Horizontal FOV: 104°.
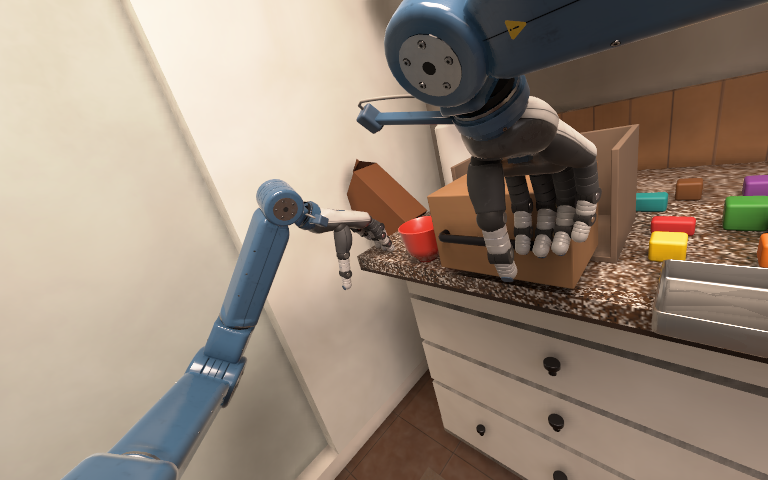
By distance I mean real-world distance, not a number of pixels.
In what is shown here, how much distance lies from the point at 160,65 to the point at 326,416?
1.23 metres

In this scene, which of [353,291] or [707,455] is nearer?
[707,455]

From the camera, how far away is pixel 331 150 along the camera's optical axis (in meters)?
1.08

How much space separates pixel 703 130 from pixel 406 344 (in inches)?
50.43

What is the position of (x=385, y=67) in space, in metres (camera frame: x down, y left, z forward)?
(-0.708, -0.006, 1.228)

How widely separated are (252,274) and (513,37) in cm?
59.6

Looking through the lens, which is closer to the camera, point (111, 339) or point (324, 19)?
point (111, 339)

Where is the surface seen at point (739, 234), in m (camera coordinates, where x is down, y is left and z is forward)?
(-0.009, -0.609, 0.512)

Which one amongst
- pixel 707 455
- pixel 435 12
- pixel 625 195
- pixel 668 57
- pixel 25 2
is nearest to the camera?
pixel 435 12

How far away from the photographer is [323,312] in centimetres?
110.9

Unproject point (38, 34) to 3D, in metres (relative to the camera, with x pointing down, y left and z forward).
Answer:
(-0.437, 0.735, 0.636)

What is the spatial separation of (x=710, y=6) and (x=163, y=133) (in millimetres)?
1005

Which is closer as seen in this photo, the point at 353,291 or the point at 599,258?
the point at 599,258

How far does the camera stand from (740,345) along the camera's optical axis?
0.32 metres

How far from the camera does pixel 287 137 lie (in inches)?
37.78

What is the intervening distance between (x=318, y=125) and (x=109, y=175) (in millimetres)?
588

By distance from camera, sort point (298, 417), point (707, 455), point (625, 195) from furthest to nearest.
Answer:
point (298, 417), point (707, 455), point (625, 195)

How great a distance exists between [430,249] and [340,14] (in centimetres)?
94.3

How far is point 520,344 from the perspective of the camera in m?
0.77

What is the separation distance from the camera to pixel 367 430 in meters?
1.32

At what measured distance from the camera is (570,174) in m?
0.35

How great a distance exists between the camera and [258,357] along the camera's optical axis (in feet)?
3.37

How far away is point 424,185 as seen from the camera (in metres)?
1.47
